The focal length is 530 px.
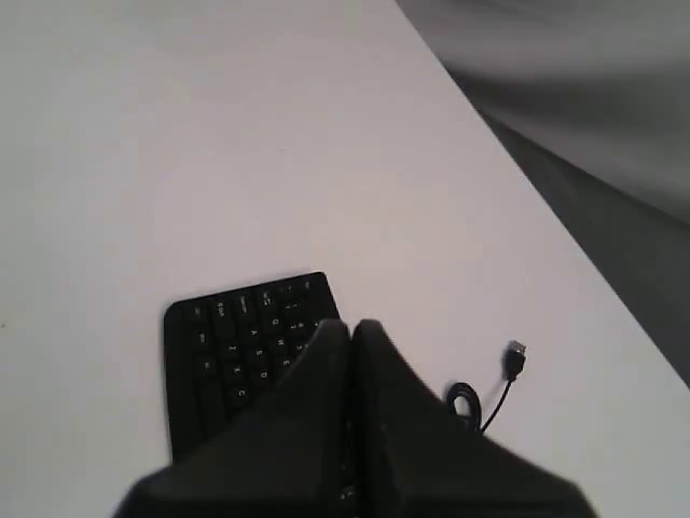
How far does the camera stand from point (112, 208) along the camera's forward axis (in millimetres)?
507

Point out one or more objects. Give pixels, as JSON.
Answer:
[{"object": "coiled keyboard cable", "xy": [469, 398]}]

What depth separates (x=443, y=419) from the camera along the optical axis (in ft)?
0.247

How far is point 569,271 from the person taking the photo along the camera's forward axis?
0.558 m

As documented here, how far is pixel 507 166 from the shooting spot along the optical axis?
2.058 ft

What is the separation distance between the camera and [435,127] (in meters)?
0.650

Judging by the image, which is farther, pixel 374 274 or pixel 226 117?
pixel 226 117

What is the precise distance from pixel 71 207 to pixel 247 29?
351 mm

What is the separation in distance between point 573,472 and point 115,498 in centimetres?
34.9

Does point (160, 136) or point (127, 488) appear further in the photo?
point (160, 136)

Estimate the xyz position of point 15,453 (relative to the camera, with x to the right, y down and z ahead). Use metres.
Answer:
(-0.229, 0.150, 0.374)

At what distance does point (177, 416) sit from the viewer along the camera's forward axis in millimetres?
393

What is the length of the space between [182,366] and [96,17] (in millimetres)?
500

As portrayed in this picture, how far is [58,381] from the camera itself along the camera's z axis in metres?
0.407

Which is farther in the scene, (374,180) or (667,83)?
(667,83)

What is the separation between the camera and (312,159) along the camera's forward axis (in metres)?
0.586

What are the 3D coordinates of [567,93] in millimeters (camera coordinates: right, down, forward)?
(327, -212, 784)

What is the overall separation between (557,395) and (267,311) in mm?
266
